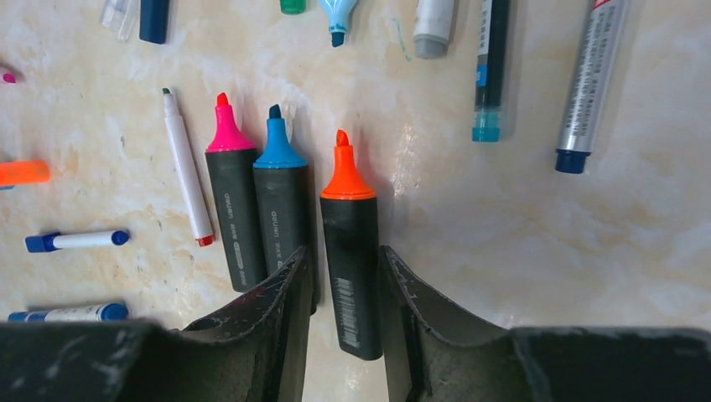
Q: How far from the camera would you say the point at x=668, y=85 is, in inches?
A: Estimated at 4.4in.
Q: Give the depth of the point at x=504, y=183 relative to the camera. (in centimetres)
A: The depth is 13.7cm.
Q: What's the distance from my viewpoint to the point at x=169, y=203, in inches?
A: I'd say 8.4in.
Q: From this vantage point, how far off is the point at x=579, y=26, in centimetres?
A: Around 11.8cm.
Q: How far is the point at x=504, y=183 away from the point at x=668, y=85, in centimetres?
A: It's about 5.7cm.
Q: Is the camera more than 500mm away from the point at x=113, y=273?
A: Nope.
